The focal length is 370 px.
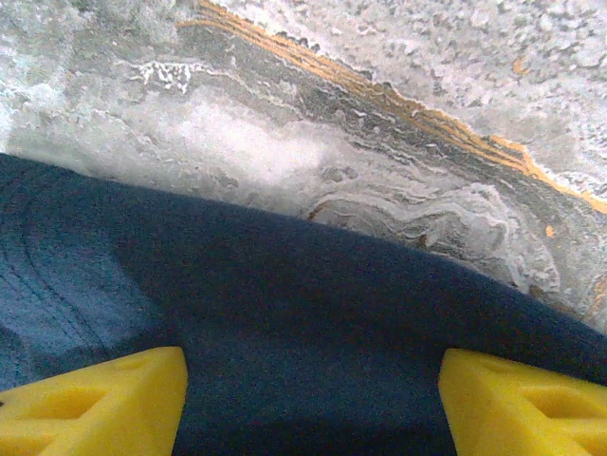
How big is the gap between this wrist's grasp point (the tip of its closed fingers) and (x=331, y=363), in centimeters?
0.5

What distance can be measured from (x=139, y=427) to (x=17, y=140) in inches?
2.98

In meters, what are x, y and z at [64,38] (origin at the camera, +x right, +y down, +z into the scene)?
(-0.056, -0.044, 0.084)

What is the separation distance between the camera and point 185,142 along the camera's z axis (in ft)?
0.286

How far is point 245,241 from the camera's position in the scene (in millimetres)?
85

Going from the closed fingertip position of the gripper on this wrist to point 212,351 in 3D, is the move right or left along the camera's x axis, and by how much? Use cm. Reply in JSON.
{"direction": "left", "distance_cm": 2.5}

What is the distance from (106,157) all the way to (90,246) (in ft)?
0.072

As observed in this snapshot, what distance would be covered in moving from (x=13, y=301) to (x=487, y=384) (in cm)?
11.2

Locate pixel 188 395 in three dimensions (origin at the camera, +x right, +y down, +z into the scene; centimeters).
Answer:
(-3.2, 4.5, 9.9)

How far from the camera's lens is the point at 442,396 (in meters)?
0.093

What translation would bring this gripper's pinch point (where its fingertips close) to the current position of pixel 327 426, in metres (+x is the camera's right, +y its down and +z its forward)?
(0.004, 0.017, 0.004)

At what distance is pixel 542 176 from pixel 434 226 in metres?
0.025

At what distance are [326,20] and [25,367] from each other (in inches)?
4.67

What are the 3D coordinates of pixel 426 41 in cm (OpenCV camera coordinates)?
(2.4, -3.8, 7.5)

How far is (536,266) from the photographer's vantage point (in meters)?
0.084

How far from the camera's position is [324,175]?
85 millimetres

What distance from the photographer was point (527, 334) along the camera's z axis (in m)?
0.081

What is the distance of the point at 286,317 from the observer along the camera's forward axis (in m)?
0.089

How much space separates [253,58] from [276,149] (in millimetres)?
20

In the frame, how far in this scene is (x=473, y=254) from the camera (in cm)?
8.5

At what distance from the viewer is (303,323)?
0.089 metres
